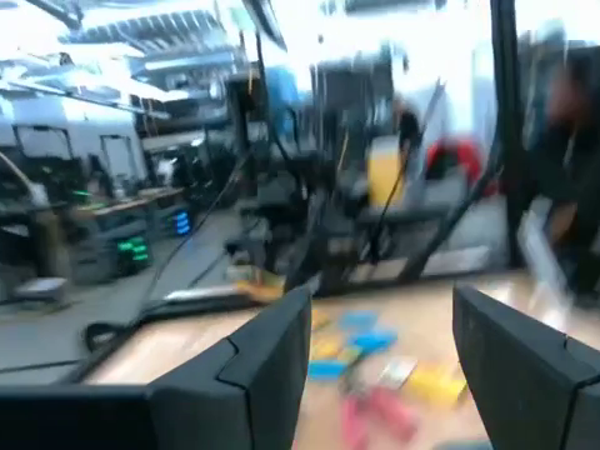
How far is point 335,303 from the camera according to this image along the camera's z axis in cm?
73.9

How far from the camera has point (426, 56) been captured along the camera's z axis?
3778 mm

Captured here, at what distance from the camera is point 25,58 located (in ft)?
15.17

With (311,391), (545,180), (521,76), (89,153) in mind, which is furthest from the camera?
(89,153)

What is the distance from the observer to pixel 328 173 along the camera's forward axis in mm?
587

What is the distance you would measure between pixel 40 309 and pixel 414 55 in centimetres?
435.6

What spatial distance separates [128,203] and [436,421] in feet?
17.14

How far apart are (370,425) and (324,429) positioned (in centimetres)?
4.6

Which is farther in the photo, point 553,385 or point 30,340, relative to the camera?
point 30,340

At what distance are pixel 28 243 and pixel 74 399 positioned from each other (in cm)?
528.8

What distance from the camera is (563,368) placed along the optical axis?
0.06 meters

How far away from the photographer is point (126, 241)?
16.294 feet

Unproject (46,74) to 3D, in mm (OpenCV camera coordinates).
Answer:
(-2760, -1653, 4730)

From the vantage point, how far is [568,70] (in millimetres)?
677

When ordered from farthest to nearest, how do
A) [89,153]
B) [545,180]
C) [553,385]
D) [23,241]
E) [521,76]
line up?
[89,153] > [23,241] > [545,180] > [521,76] > [553,385]

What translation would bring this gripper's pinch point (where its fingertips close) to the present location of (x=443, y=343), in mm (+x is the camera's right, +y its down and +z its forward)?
(172, 139, 419)

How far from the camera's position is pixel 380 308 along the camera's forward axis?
67.8 centimetres

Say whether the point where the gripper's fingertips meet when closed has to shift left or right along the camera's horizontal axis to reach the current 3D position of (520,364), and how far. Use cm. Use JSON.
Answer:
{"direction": "right", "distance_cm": 1.8}

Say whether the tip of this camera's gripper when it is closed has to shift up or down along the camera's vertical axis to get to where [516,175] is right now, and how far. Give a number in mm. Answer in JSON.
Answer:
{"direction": "up", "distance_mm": 110}

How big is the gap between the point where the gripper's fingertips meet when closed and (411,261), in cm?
68.2

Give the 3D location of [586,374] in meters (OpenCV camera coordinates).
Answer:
(0.044, 0.023, 0.057)

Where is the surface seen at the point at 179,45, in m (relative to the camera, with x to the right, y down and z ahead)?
(-1.428, -2.149, 5.019)

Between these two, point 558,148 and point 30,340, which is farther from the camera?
point 30,340

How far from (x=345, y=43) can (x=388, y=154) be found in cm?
307.8

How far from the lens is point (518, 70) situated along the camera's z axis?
0.66 meters

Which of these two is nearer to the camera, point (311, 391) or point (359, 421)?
point (359, 421)

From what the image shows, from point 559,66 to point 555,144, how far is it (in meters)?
0.14
